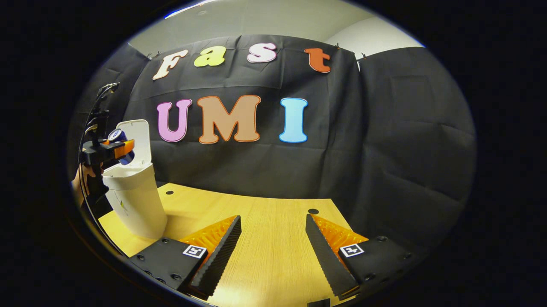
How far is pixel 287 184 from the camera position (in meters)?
0.79

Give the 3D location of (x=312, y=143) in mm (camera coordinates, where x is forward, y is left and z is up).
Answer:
(724, -238, 145)

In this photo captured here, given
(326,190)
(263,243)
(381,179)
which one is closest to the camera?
(263,243)

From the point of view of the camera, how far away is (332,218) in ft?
1.88

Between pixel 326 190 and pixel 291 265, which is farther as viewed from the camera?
pixel 326 190

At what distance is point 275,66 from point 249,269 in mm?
1041

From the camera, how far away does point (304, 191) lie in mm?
802

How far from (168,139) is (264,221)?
0.79 metres

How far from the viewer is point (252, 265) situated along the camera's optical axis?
312 mm

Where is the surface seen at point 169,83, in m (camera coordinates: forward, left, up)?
(0.601, 0.667, 0.634)

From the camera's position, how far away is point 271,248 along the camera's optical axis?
393mm

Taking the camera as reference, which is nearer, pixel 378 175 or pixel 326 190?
pixel 378 175

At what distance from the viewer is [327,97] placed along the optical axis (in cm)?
65.4

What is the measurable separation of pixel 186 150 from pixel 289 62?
2.839ft

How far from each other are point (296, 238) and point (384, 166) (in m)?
0.61

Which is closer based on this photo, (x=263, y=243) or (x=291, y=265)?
(x=291, y=265)

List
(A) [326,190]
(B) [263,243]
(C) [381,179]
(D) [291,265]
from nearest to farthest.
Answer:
(D) [291,265] → (B) [263,243] → (C) [381,179] → (A) [326,190]

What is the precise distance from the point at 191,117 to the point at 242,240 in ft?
2.55

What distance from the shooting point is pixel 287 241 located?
42.6 cm

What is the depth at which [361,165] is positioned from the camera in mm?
733

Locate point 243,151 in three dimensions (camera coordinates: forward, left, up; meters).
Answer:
(0.754, 0.131, 0.094)

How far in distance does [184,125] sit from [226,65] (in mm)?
501

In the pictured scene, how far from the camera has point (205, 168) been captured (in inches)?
31.06
